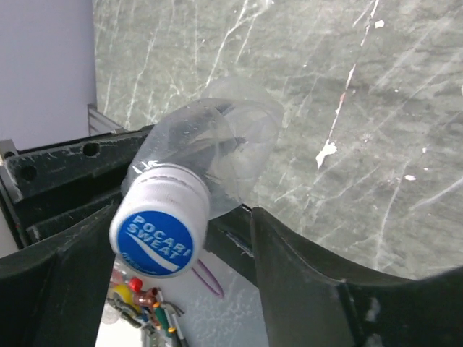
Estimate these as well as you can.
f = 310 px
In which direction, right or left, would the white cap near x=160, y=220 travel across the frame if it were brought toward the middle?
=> right
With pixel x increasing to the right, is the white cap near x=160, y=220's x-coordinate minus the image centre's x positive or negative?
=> negative
